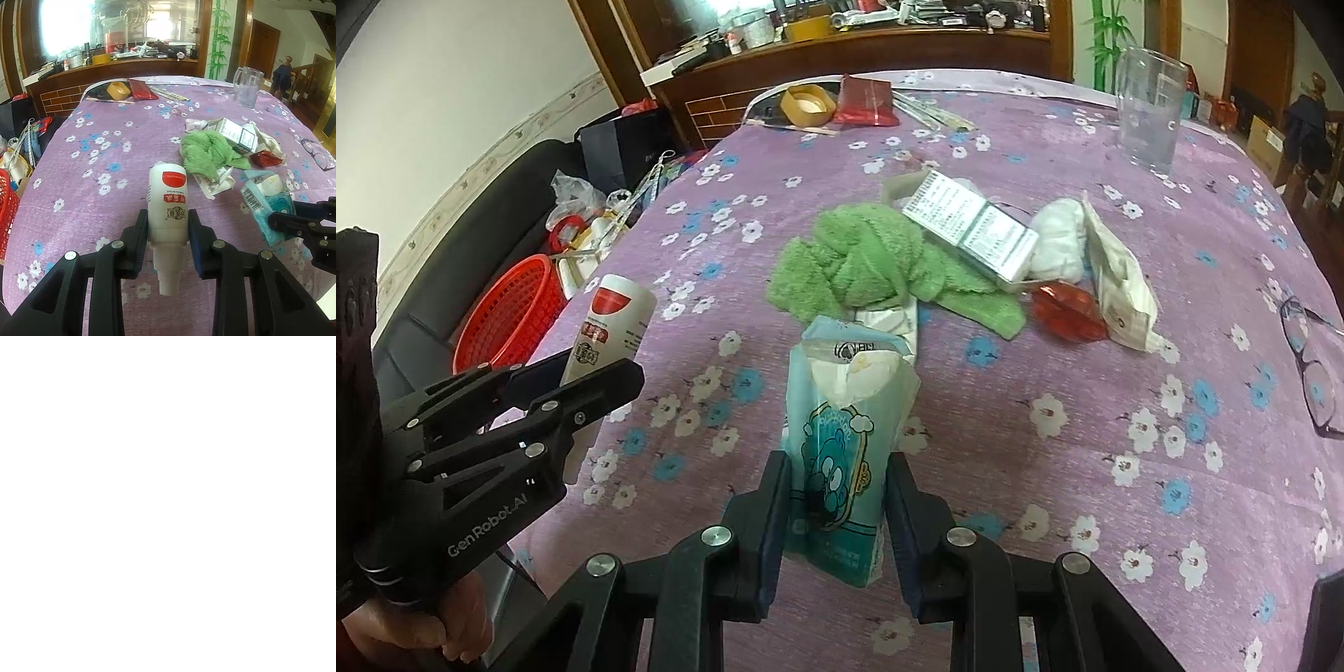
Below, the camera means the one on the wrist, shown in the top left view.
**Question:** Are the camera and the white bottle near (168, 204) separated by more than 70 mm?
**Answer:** Yes

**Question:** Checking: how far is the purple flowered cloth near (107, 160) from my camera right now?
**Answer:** 287 mm

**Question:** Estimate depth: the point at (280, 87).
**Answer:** 2134 mm

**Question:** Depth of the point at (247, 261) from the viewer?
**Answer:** 65 mm

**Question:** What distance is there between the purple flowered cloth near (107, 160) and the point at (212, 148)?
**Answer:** 189 mm

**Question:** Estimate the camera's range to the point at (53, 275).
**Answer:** 46 mm

